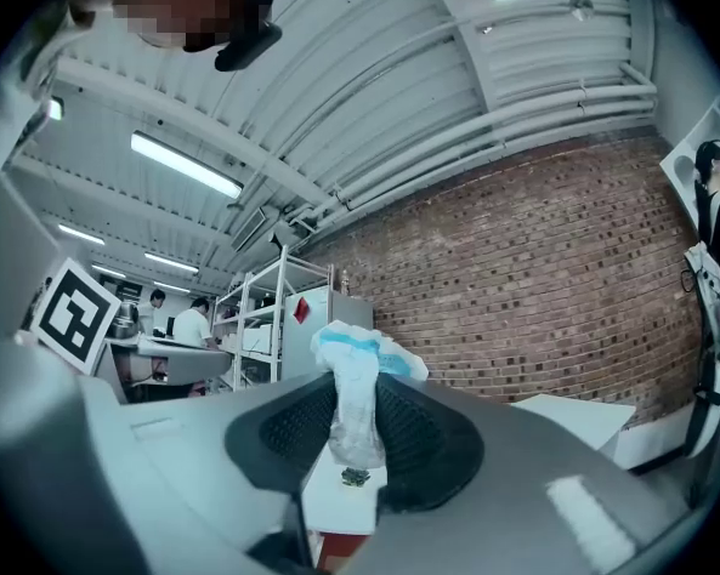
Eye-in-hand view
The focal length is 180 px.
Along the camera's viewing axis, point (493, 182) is 1.15 m out.
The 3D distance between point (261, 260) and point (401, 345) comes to 3.26 m.
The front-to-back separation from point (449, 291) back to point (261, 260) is 2.20 m.
